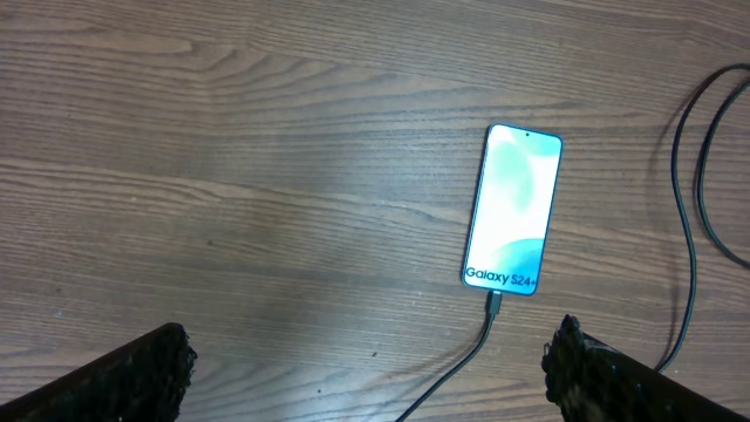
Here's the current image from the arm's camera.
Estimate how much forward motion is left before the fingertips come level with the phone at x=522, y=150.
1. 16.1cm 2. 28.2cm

2

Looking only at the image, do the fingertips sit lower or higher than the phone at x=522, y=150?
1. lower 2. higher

1

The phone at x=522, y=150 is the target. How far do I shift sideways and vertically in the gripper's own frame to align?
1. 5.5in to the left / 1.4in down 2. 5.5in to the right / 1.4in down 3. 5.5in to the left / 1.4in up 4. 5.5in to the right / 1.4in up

2

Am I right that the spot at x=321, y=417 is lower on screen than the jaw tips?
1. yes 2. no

1

